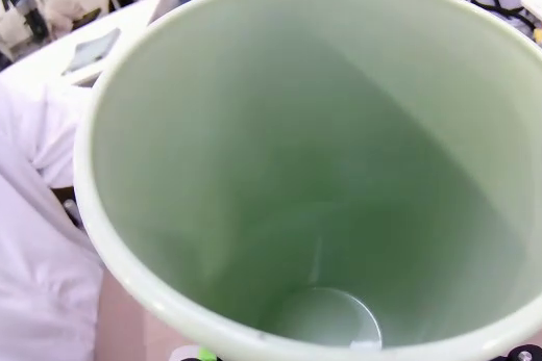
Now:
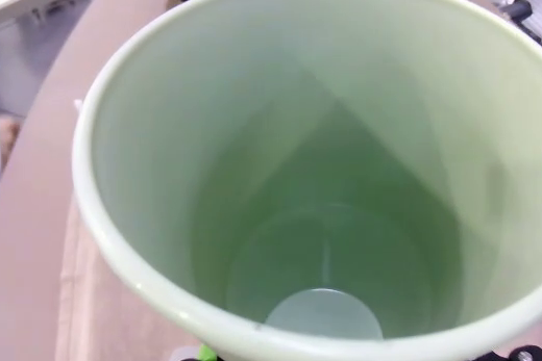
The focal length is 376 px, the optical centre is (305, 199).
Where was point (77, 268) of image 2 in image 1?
[164, 332]
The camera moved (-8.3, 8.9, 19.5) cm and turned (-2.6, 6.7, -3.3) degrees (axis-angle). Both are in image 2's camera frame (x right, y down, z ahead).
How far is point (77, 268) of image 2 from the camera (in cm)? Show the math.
In image 1: (164, 332)
Lens distortion: too large to triangulate
Estimated depth ~ 21.5 cm
